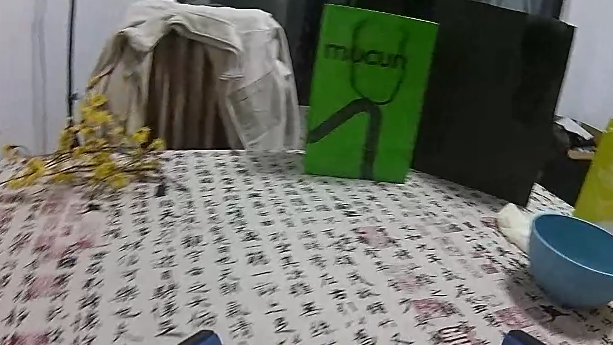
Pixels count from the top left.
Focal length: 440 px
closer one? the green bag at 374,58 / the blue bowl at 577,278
blue bowl

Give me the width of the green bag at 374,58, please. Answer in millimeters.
177

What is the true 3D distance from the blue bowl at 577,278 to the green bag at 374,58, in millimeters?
431

